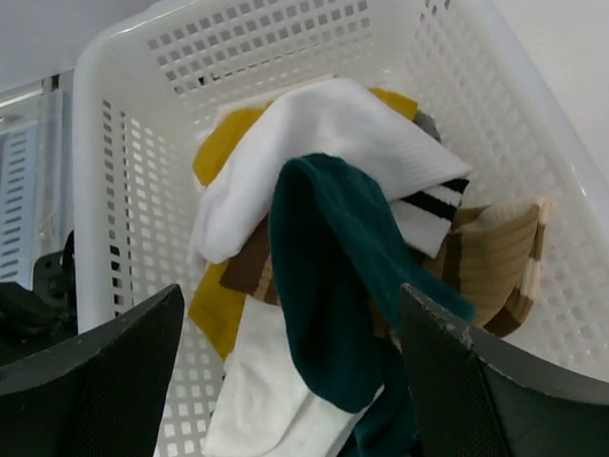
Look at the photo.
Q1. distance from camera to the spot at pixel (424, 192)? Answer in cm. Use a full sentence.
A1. The distance between the lens and the spot at pixel (424, 192) is 26 centimetres.

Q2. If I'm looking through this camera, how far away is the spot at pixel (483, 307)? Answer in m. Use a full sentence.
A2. The spot at pixel (483, 307) appears at a camera distance of 0.24 metres.

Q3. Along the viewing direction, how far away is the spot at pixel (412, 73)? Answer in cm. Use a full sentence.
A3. Along the camera's viewing axis, the spot at pixel (412, 73) is 35 centimetres out.

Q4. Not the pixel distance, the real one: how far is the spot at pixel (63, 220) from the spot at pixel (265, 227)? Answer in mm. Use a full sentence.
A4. The Euclidean distance from the spot at pixel (63, 220) to the spot at pixel (265, 227) measures 205 millimetres.

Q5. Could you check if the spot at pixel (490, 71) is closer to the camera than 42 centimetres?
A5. Yes.

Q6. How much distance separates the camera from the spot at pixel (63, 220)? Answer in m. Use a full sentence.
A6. Relative to the camera, the spot at pixel (63, 220) sits at a depth of 0.39 metres.

